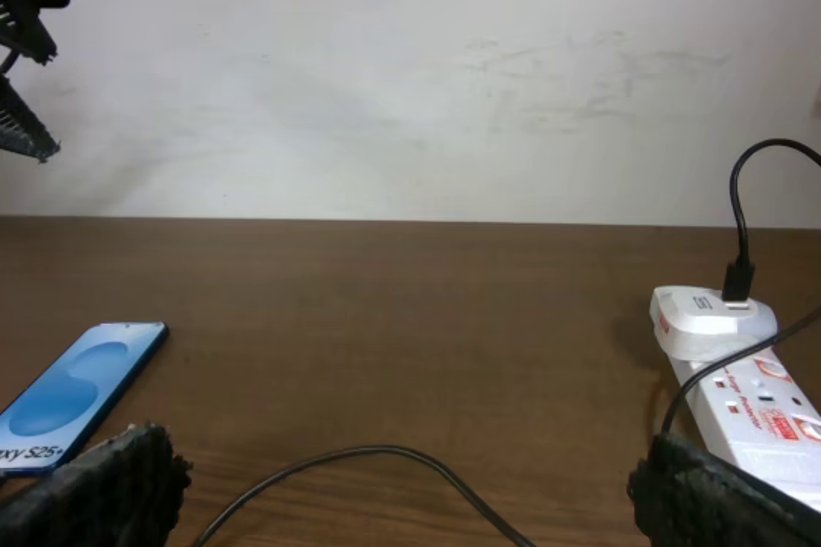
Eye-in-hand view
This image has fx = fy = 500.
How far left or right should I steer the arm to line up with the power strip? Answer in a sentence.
Centering the tool tip on the power strip calls for a sideways translation of 201 millimeters to the right.
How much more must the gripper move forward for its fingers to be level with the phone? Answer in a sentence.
The approach-axis offset between the TCP and the phone is 178 millimeters.
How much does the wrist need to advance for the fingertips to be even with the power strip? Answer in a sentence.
The forward offset of the power strip from the gripper's fingertips along the approach axis is 145 millimeters.
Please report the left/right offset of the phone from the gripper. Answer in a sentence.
To line the gripper up with the phone, it needs to move 250 millimeters to the left.
